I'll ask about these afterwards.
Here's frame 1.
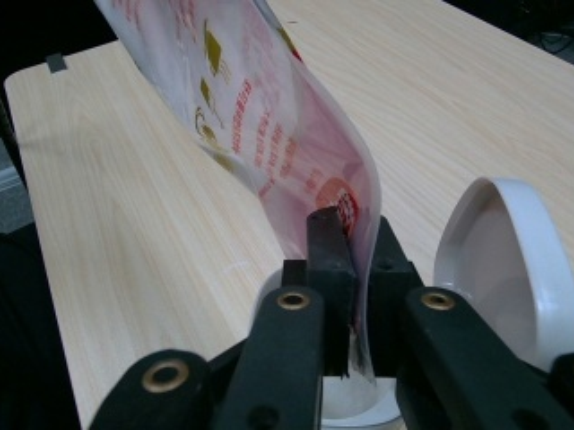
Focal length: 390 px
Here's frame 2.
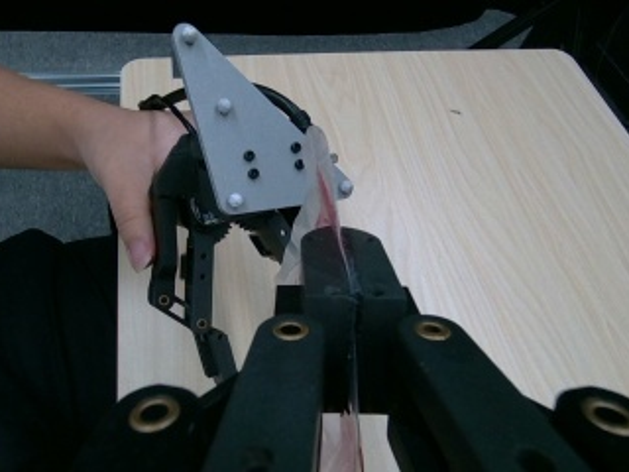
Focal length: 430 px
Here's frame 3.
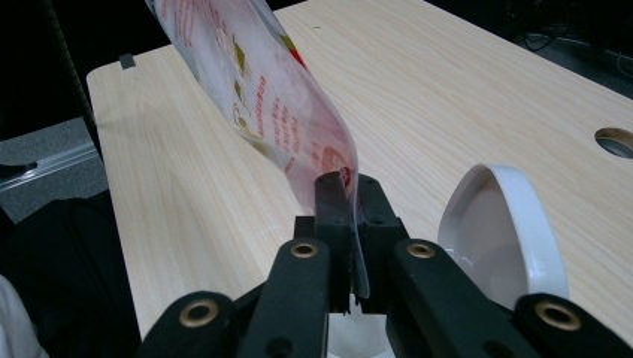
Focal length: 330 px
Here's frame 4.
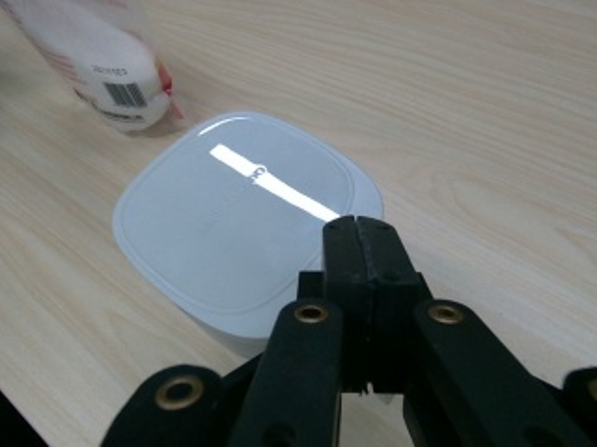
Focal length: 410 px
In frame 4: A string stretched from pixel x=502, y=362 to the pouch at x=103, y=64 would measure 28.6 centimeters.
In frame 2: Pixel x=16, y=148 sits 26.1 centimeters from the camera.
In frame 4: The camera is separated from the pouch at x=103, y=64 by 26.5 centimeters.
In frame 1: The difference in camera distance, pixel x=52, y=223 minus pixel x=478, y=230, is 21.9 centimeters.
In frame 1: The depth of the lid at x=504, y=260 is 12.4 centimeters.
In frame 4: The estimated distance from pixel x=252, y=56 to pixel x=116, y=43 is 13.0 centimeters.
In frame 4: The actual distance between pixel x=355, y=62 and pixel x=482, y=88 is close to 10.5 centimeters.
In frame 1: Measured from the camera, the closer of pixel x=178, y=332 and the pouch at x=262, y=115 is the pouch at x=262, y=115.
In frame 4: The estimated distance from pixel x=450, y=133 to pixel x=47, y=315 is 29.2 centimeters.
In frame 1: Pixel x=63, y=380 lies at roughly 36.7 centimeters from the camera.
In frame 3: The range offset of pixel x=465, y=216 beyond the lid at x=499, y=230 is 2.9 centimeters.
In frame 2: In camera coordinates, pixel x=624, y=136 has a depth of 53.1 centimeters.
